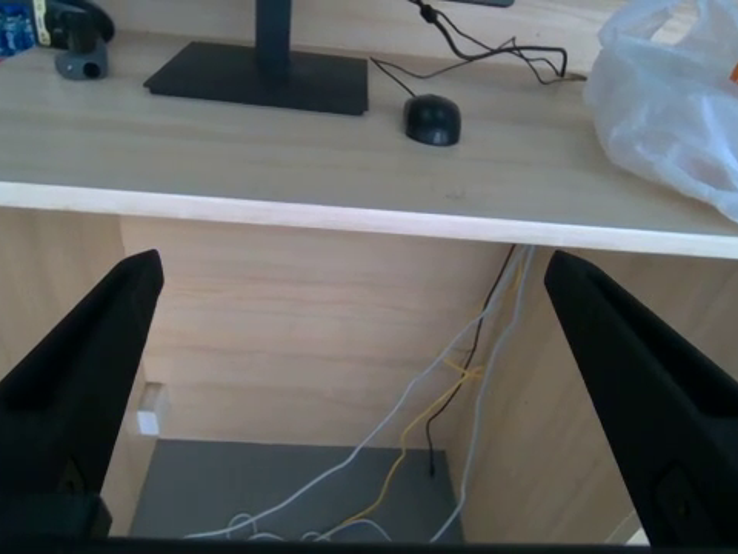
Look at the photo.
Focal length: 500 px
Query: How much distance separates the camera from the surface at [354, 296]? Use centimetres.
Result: 98.2 centimetres
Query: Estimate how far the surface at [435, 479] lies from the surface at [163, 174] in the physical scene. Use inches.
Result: 42.8 inches
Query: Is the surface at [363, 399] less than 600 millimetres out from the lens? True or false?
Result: false
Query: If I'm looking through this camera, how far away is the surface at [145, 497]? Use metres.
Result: 1.088 metres
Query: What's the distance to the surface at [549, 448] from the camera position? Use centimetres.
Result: 85.4 centimetres
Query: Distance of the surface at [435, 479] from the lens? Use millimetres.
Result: 1223 millimetres
